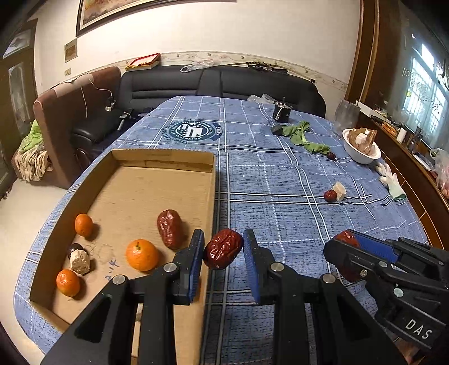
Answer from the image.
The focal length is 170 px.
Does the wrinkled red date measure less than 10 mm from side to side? No.
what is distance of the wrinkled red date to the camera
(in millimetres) 106 mm.
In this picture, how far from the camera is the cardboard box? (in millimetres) 283 mm.
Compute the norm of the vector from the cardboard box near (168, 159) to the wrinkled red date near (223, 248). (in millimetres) 220 mm.
